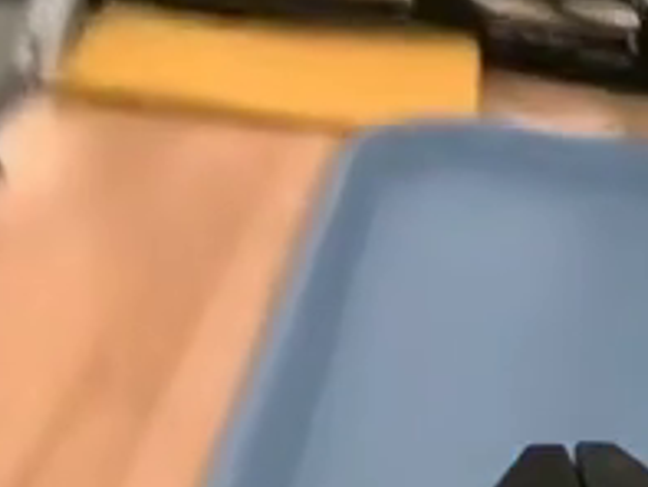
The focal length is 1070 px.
The spot at pixel 274,176 lies at roughly 528 mm from the camera.
The spot at pixel 330,314 sits 412 mm from the camera.
Comparing the spot at pixel 383,225 and the spot at pixel 481,34, the more distant object is the spot at pixel 481,34.
Between the spot at pixel 274,176 and the spot at pixel 93,153, the distance is 88 mm.
